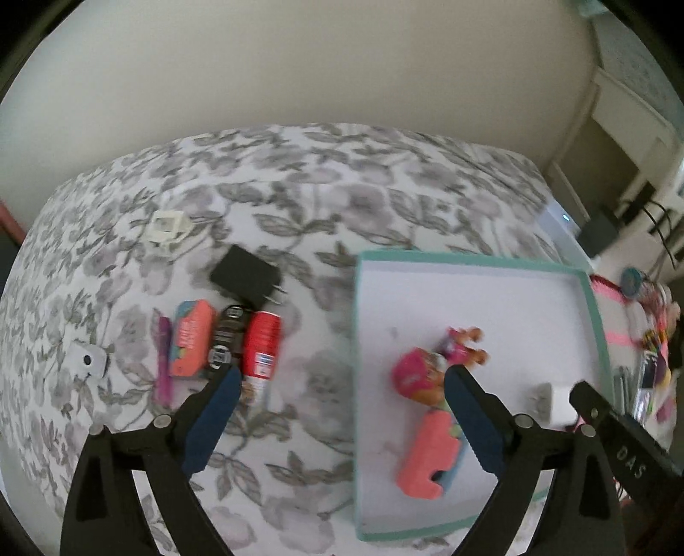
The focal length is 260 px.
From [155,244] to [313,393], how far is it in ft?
0.842

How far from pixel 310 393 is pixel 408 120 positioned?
1.480 feet

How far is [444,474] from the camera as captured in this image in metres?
0.146

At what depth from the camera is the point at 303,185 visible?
0.279 m

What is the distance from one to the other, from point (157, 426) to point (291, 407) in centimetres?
14.0

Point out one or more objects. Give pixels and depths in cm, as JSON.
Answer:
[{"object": "black adapter", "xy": [246, 276], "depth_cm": 21.3}, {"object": "white clip", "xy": [167, 226], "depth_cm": 24.3}, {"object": "red tube", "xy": [262, 346], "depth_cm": 19.3}, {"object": "purple pen", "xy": [163, 359], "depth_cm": 18.9}, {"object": "teal-rimmed white tray", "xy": [470, 260], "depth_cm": 22.5}, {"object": "coral box", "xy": [193, 344], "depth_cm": 19.0}]

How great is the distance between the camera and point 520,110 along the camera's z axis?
31.3 cm

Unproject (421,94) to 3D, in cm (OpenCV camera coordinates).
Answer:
(13.6, -33.6, 33.6)

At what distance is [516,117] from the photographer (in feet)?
1.080

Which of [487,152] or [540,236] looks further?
[487,152]

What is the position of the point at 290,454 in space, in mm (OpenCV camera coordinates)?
(-39, 124, 174)

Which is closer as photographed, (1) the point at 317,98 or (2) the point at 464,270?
(2) the point at 464,270

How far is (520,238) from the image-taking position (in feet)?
0.890

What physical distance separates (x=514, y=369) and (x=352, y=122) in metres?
0.442

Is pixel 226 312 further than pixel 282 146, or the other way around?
pixel 282 146

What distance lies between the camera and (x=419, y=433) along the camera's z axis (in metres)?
0.164

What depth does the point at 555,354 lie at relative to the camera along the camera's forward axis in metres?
0.203

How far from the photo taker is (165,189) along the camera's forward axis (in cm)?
30.7
